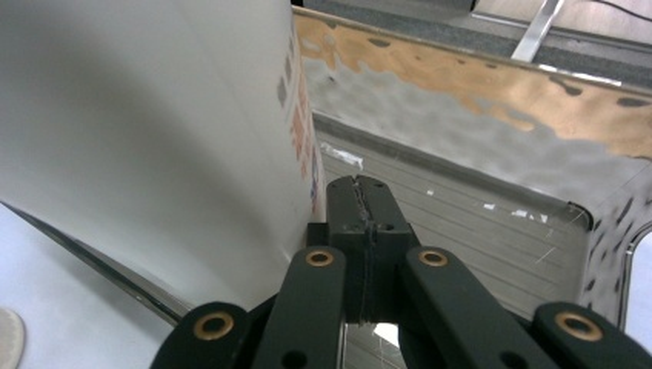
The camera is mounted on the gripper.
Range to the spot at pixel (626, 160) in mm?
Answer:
150 millimeters.
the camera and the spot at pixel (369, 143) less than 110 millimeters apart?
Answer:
No.
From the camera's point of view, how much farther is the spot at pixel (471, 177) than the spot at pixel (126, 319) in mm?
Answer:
26 millimeters.
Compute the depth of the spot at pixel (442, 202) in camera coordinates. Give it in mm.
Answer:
191 millimeters.
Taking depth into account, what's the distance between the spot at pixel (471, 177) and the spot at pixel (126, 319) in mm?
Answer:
205 millimeters.
